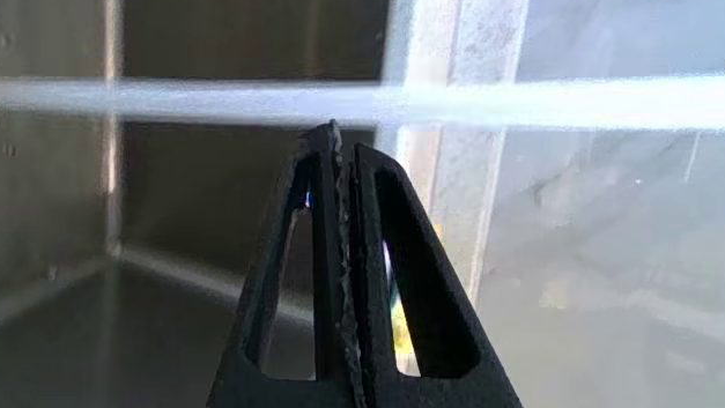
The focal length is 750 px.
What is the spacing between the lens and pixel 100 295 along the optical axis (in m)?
0.524

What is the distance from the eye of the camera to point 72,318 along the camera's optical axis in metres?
0.493

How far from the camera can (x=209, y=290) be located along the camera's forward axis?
55.5 centimetres

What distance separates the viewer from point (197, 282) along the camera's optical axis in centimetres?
56.0

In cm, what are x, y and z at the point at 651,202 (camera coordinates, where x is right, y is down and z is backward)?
(20.8, -0.1, -57.8)

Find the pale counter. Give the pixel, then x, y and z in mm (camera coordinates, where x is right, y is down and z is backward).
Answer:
(463, 28), at (74, -133, -578)

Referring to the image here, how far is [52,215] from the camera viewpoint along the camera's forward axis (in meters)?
0.514

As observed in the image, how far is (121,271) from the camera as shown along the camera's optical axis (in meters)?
0.565

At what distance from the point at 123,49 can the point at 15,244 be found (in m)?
0.162

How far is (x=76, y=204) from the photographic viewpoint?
53.6 centimetres

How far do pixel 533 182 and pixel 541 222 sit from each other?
3.3 cm

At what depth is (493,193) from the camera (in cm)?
61.4

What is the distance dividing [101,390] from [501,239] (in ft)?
1.104

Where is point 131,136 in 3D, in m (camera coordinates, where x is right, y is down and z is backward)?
(-0.175, -0.051, -0.552)

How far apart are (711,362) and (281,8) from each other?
16.09 inches
